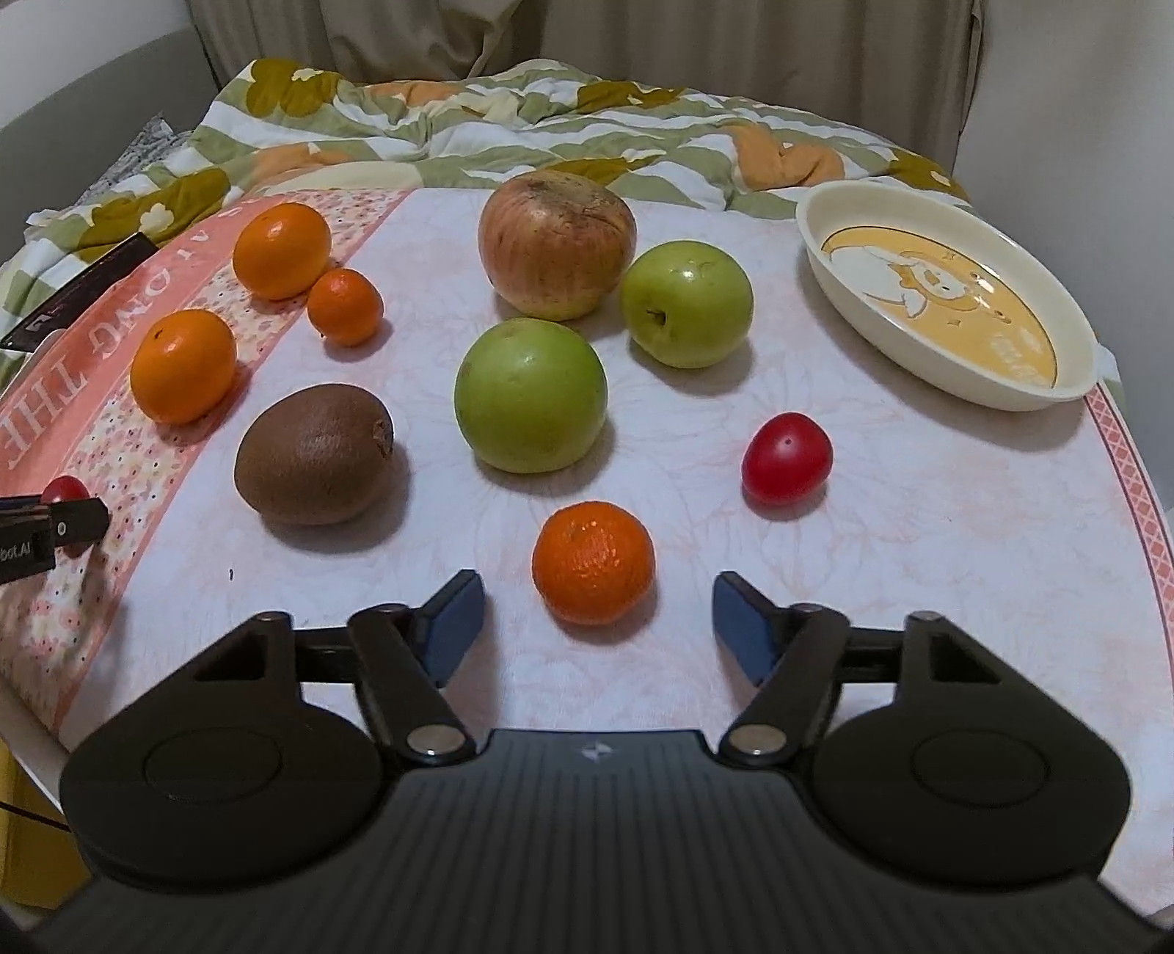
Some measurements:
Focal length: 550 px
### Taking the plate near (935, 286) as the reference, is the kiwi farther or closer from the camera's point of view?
closer

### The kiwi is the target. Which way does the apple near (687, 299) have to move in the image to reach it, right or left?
left

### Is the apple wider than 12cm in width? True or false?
false

